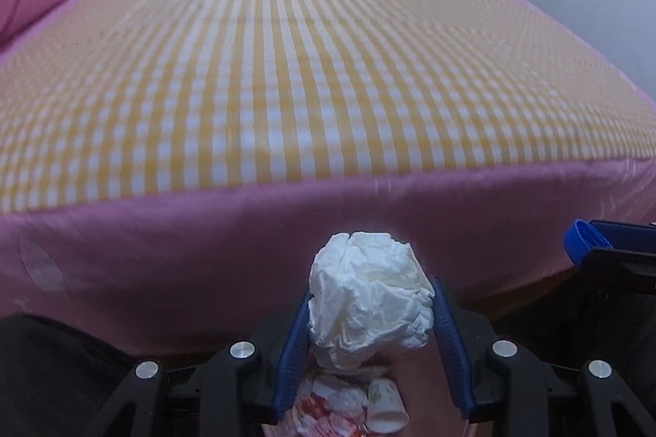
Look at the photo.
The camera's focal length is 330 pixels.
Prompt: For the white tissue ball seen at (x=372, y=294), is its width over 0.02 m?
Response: Yep

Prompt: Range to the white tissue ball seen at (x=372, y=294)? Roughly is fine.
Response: Approximately 9 cm

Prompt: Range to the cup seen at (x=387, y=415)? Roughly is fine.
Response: Approximately 48 cm

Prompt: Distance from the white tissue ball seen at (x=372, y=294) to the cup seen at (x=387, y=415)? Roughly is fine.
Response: Approximately 52 cm

